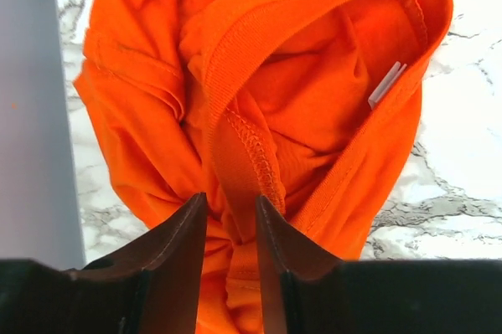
Could you estimate how far the orange fabric near (233, 68) is from the camera (centimetres)? No need to be exact. Use a full sentence.
In camera coordinates, the orange fabric near (233, 68) has a depth of 13 centimetres.

